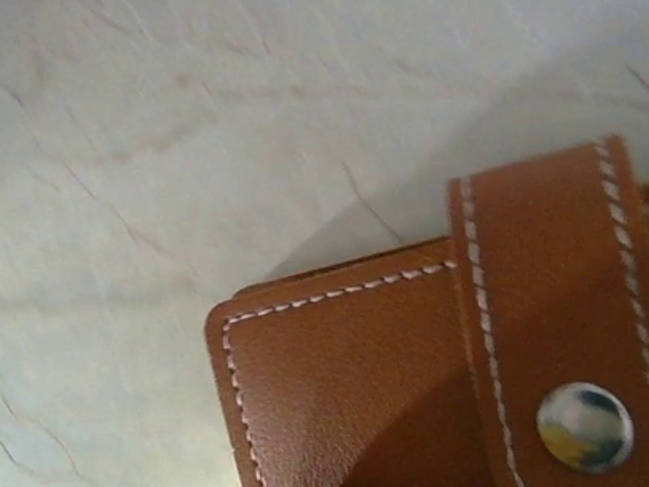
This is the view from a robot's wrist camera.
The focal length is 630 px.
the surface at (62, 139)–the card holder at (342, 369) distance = 7.5 centimeters
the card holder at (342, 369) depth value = 8.9 centimeters
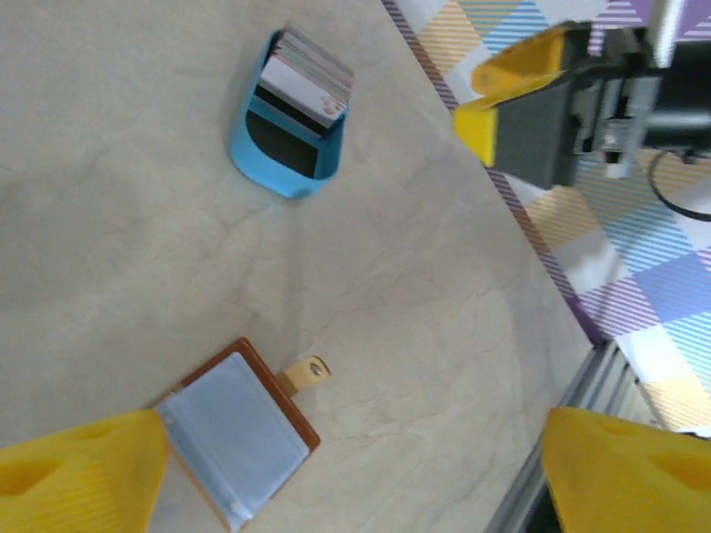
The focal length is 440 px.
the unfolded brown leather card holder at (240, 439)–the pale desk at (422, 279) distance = 27.3 centimeters
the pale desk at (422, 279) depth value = 49.8 centimeters
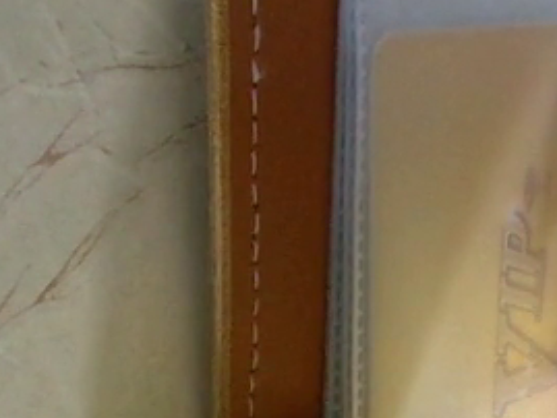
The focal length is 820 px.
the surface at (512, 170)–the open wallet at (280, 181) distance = 3.4 centimeters
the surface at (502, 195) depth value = 9.9 centimeters
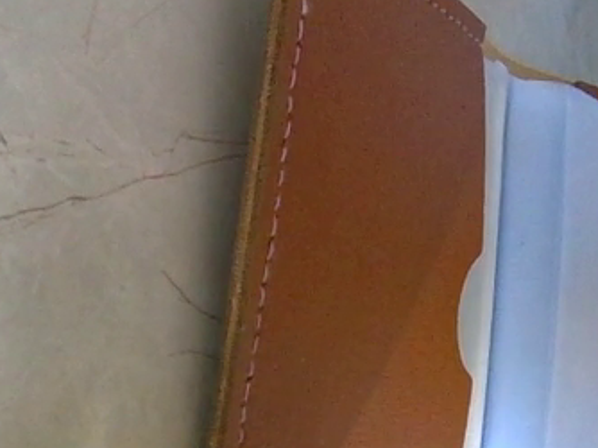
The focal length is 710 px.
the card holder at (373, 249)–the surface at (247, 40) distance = 3.4 centimeters
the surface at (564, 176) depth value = 14.4 centimeters
